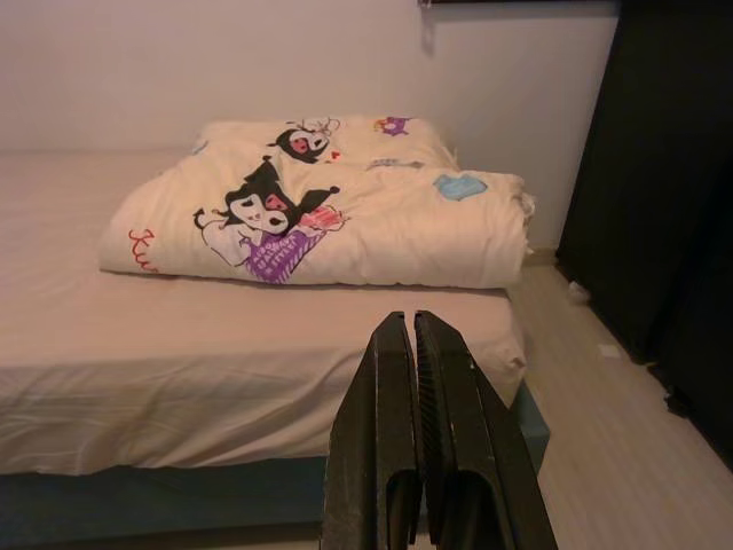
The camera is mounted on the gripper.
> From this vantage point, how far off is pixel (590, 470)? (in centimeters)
roughly 98.3 cm
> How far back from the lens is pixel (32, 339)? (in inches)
roughly 24.7 in
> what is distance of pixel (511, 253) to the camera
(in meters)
roughly 0.653 m
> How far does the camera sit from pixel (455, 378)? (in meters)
roughly 0.083 m
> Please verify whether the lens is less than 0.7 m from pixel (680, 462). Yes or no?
no
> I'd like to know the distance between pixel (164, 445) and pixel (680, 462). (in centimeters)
roughly 102.9 cm
